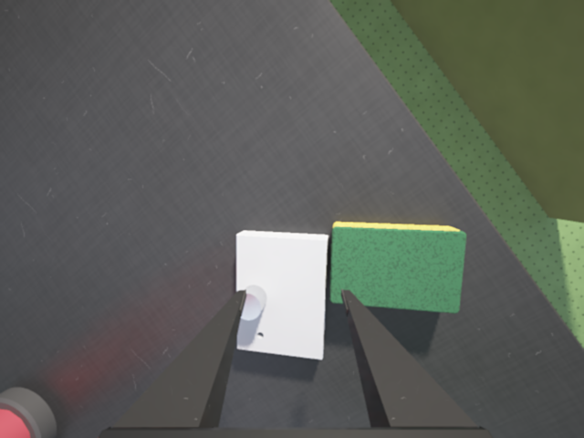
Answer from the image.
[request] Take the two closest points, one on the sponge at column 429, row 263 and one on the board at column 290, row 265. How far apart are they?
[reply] Approx. 0.4 cm.
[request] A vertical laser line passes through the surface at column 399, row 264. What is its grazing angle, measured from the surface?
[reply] Approx. 90°.
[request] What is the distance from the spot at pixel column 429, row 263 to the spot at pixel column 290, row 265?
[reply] Approx. 10.9 cm.
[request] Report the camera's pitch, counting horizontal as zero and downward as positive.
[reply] Approx. 78°.
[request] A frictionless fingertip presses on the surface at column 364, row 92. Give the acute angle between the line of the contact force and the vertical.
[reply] Approx. 0°.
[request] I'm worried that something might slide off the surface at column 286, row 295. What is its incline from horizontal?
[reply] Approx. 0°.
